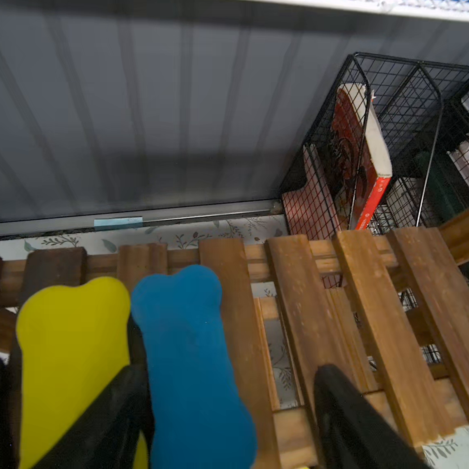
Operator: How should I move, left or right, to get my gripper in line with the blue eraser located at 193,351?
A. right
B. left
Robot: B
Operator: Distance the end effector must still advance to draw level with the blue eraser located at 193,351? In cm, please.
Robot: 0.6 centimeters
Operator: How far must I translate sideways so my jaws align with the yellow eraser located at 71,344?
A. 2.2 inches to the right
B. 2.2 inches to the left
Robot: B
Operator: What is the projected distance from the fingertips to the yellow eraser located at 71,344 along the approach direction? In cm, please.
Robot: 0.8 centimeters
